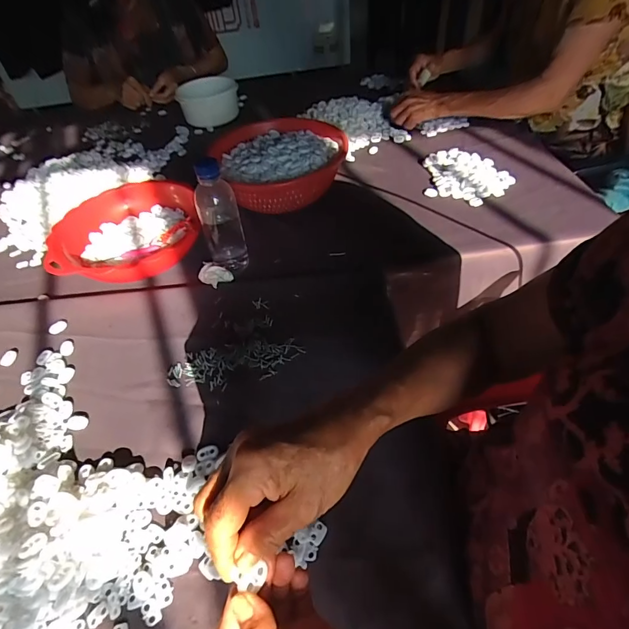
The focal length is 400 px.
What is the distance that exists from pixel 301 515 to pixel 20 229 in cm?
83.4

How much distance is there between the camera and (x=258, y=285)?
598 millimetres

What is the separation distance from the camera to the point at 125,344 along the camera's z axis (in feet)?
1.753

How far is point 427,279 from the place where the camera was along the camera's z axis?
64.6 centimetres

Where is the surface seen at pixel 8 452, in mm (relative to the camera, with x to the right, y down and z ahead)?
(-316, 142, 409)

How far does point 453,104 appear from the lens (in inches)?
34.02

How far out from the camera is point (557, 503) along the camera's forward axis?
229 millimetres

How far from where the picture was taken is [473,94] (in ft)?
2.758

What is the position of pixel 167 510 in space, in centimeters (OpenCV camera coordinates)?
(-14.2, 18.9, 38.4)

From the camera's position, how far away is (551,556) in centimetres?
23.0

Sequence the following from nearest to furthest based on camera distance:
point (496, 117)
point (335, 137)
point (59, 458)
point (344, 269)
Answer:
1. point (59, 458)
2. point (344, 269)
3. point (335, 137)
4. point (496, 117)

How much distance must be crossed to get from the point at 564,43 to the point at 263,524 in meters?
0.890

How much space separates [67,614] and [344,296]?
413 millimetres

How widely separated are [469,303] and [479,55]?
0.678 m

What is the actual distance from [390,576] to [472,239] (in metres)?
0.503

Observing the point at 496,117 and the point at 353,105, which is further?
the point at 353,105

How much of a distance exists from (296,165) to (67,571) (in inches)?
24.02

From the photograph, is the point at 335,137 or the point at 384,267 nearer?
the point at 384,267

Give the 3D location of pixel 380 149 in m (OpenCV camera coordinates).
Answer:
(0.146, -0.366, 0.882)

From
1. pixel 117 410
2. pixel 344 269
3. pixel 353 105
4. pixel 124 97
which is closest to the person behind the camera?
pixel 117 410

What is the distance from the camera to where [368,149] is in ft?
2.917

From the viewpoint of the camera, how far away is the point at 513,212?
0.684m
